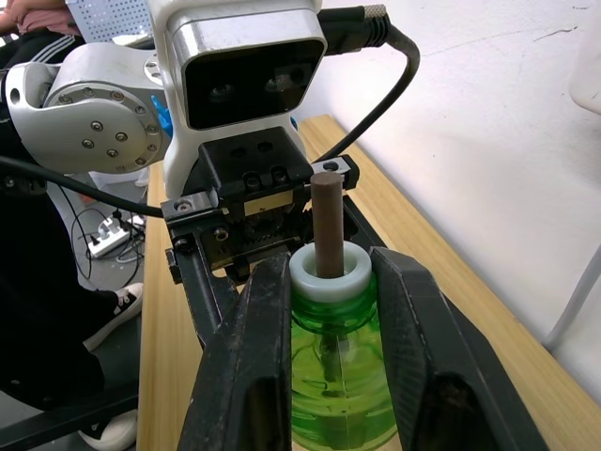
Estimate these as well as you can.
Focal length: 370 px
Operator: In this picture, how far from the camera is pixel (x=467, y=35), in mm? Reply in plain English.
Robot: It's about 303 mm away.
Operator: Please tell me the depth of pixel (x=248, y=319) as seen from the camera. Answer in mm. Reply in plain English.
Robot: Looks like 68 mm.
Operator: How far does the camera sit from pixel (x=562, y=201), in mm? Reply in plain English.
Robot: Looks like 270 mm.
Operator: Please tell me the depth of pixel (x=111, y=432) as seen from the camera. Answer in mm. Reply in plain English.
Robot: Pixel (x=111, y=432) sits about 896 mm away.
